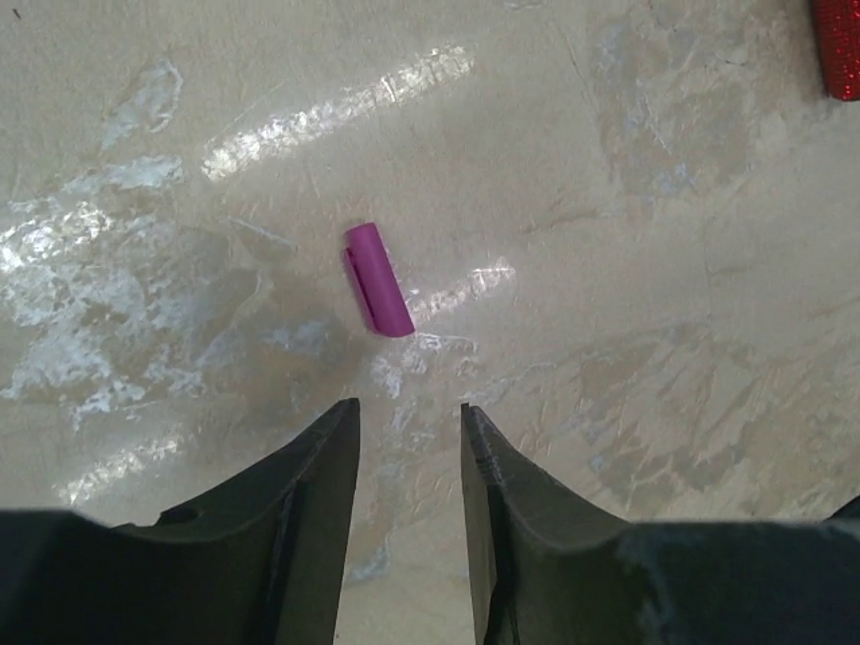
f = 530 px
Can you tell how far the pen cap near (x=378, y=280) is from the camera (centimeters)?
roughly 18.2 centimeters
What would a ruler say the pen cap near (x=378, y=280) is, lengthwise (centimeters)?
roughly 4.1 centimeters
